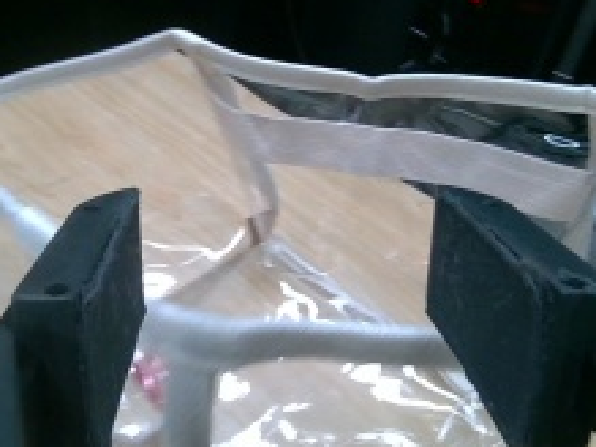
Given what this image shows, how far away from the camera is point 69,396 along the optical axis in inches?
2.73

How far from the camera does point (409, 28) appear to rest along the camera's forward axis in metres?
1.604

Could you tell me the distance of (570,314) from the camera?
0.237 ft

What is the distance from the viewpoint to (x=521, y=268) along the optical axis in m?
0.079

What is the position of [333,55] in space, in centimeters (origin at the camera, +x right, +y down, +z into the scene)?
(9.8, -48.0, 168.8)

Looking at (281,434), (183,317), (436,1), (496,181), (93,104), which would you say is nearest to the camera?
(183,317)

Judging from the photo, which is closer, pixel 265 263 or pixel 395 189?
pixel 265 263

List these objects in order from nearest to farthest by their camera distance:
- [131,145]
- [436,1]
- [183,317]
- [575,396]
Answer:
1. [575,396]
2. [183,317]
3. [131,145]
4. [436,1]

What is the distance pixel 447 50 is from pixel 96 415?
2.054 meters

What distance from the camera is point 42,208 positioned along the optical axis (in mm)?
425

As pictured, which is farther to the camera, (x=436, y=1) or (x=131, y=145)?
(x=436, y=1)

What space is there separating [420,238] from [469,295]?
1.248 ft

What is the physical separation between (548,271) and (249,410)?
28.0 centimetres

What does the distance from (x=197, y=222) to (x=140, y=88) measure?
210 millimetres

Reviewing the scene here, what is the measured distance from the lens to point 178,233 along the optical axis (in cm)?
42.8

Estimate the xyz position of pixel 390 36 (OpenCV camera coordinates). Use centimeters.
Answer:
(24.5, -50.1, 159.2)

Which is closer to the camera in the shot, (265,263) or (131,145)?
(265,263)

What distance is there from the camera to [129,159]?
1.591ft

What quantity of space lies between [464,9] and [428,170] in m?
1.855

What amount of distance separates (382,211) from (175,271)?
178mm

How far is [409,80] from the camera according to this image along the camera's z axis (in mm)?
238

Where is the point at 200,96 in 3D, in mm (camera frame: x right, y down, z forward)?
(-98, -127, 580)

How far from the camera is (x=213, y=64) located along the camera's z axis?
24.8 cm
